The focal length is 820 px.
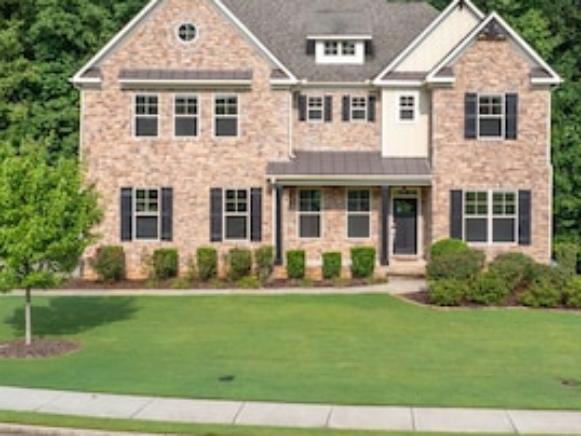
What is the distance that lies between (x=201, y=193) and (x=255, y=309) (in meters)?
7.15

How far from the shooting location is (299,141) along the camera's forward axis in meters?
30.4

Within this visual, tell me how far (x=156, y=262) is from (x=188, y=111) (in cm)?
536

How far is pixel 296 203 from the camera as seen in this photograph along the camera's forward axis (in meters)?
29.5

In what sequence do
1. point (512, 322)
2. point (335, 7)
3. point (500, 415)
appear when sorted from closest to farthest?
point (500, 415), point (512, 322), point (335, 7)

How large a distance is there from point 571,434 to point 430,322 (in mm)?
8734

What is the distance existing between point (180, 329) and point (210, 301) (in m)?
4.05

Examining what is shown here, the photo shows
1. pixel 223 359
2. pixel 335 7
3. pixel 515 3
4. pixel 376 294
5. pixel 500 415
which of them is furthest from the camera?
pixel 515 3

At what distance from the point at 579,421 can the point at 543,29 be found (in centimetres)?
3211

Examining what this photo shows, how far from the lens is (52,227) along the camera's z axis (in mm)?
17954

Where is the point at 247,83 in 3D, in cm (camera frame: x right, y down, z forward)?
(-149, -470, 2849)

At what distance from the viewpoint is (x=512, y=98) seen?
28.6 m

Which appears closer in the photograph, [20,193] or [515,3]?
[20,193]

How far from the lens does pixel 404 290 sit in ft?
85.8

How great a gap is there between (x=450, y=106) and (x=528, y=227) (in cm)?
507

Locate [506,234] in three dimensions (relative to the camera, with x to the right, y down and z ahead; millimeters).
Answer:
(7647, 567, 28818)

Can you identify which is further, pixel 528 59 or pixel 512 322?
pixel 528 59

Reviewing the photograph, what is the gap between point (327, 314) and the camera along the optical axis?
22375mm

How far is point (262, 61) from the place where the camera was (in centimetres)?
2878

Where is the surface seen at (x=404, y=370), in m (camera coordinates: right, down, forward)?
(2.25, 2.95, 16.20)

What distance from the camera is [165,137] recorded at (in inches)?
1140

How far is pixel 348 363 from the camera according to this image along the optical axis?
16.8 meters
